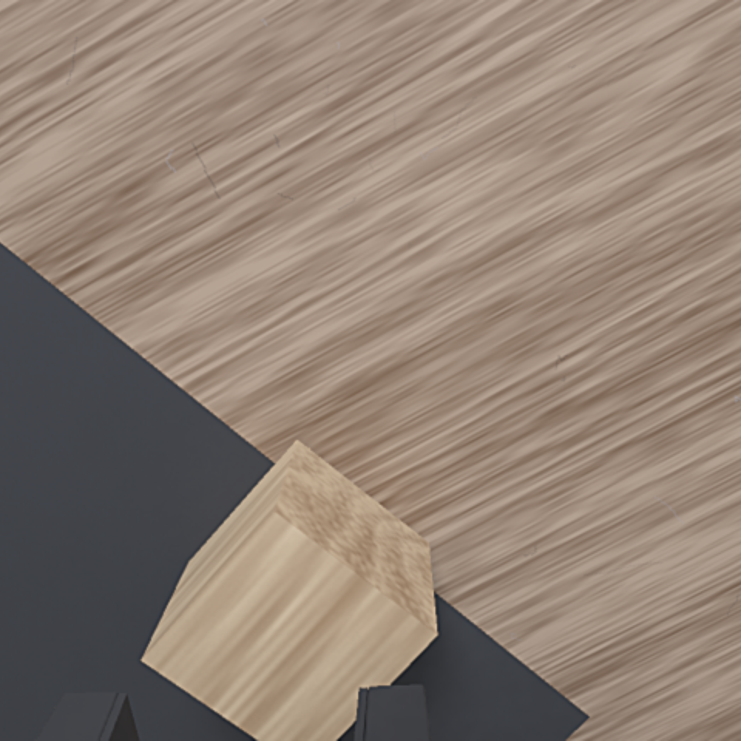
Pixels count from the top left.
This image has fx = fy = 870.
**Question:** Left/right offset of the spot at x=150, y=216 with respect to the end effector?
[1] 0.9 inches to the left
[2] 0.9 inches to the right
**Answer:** [1] 0.9 inches to the left

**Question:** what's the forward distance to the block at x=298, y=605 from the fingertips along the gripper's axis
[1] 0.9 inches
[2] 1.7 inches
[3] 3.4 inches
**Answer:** [1] 0.9 inches

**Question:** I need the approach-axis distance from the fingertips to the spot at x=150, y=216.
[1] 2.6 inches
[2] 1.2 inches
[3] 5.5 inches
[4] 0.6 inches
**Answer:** [1] 2.6 inches

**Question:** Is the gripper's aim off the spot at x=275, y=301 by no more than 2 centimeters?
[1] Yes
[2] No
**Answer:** [2] No

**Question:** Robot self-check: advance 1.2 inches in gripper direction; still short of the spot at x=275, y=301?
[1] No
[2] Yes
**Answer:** [2] Yes

